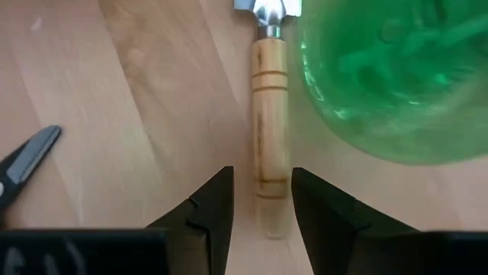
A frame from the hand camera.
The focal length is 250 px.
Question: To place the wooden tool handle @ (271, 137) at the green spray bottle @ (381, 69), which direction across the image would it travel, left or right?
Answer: right

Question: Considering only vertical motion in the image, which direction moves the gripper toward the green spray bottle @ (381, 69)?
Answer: up

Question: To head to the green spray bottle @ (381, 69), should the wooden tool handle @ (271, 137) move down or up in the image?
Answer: up

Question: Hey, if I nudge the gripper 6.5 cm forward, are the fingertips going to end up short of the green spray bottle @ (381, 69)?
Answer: nope

